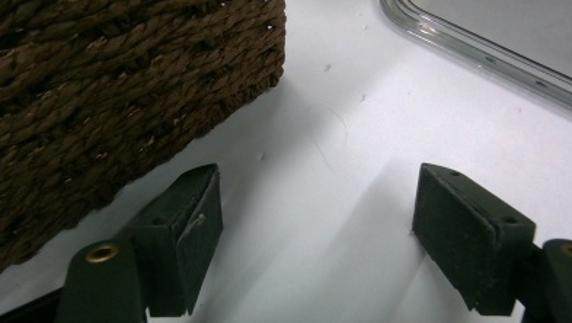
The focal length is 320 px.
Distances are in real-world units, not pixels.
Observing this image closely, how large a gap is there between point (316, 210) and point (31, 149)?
8.1cm

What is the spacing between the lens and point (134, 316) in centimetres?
4.8

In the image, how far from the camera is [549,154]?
0.117 meters

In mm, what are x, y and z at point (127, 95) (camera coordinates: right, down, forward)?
(-44, -18, 87)

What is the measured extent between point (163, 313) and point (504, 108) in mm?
142

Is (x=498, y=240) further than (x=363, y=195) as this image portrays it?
No

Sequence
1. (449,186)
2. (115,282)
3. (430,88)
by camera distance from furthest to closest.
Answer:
(430,88), (449,186), (115,282)

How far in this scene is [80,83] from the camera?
78mm

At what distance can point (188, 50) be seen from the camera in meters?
0.092

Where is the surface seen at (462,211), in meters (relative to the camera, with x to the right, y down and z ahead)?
(0.039, 0.011, 0.070)

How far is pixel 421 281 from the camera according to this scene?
0.094 m

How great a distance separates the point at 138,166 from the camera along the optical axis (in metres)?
0.104

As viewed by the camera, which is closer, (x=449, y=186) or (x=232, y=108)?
(x=449, y=186)

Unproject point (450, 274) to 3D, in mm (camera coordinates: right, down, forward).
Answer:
(40, 27, 75)

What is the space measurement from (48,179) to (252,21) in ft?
0.247

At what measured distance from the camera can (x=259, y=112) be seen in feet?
0.419

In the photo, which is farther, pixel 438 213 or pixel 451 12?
pixel 451 12

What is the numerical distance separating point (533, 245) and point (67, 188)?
0.115 m

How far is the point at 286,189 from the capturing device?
0.362ft

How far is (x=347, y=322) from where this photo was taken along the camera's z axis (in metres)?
0.089

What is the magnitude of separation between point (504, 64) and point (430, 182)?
0.096m

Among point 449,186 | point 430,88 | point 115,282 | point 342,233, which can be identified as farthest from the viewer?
point 430,88
